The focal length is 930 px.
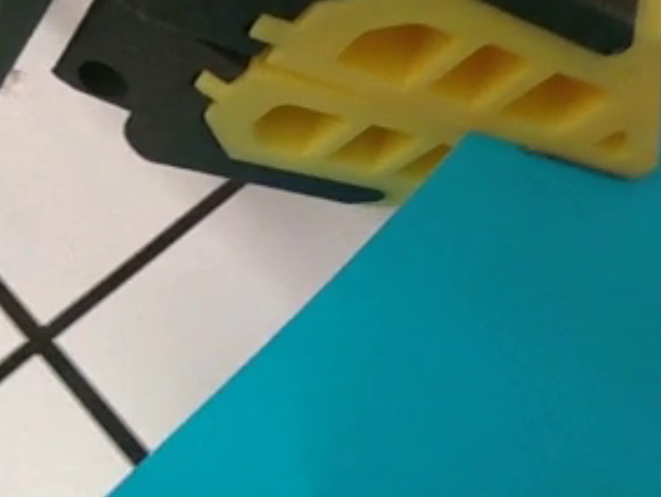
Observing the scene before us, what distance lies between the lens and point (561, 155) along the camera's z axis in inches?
4.73

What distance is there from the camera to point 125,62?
10.5 cm

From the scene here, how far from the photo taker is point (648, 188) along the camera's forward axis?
0.425 feet

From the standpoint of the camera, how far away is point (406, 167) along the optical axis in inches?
4.95

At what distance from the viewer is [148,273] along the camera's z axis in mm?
185

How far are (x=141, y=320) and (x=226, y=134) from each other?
7.6 cm

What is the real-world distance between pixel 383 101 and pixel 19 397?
0.10 meters

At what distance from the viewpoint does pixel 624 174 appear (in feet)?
0.41

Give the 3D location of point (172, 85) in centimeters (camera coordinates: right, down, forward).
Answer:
(-1.8, -1.8, 10.6)

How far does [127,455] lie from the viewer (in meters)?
0.17

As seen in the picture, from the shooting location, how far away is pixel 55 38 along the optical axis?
21.9 cm

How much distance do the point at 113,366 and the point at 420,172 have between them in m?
0.08

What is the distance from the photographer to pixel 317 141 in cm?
11.7

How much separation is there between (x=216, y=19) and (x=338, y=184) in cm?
4.4

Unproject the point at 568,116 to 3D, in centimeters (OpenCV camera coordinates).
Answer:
(2.8, -1.6, 11.2)

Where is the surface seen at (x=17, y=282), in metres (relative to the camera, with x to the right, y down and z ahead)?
(-0.064, 0.007, 0.186)

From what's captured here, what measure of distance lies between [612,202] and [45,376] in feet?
0.36

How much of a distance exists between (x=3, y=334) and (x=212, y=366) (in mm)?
43
